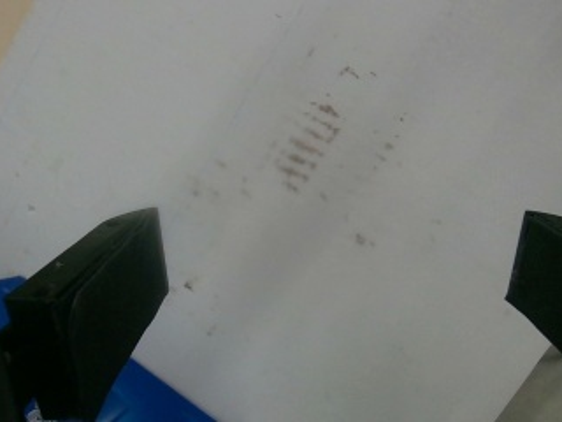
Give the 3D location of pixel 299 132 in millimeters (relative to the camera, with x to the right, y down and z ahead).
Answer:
(15, -61, 299)

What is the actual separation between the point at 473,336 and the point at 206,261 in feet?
0.710

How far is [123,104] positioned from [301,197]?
6.57 inches

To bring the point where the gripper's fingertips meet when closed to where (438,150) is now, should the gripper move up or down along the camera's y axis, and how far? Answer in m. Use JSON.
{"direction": "up", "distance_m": 0.054}

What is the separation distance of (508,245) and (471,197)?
0.045 m

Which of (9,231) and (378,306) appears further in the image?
(9,231)

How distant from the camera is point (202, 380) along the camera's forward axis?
0.315 meters

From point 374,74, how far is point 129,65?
201 millimetres

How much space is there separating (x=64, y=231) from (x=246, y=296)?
167 millimetres

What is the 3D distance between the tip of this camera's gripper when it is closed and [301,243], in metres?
0.189

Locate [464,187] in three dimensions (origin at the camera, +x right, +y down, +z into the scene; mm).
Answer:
(139, -18, 282)

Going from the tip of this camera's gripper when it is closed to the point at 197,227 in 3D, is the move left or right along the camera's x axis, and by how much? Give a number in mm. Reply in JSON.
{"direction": "left", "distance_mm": 82}

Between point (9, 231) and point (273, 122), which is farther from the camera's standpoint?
point (9, 231)

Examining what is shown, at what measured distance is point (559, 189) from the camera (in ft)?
0.891

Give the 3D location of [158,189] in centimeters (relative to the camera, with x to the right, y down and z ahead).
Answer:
(-10.0, -1.8, 31.8)

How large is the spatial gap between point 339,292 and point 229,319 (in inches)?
3.62

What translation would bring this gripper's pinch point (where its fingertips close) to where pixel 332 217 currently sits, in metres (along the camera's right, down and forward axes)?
(0.026, -0.003, 0.184)

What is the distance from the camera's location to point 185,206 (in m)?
0.315

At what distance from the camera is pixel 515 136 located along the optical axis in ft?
0.904

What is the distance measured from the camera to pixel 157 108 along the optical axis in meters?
0.317

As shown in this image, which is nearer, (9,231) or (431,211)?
(431,211)

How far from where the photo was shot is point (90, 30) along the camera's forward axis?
325mm

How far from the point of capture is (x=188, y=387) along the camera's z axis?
12.49 inches

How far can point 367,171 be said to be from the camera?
0.959 ft

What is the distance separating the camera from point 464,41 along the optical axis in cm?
27.9
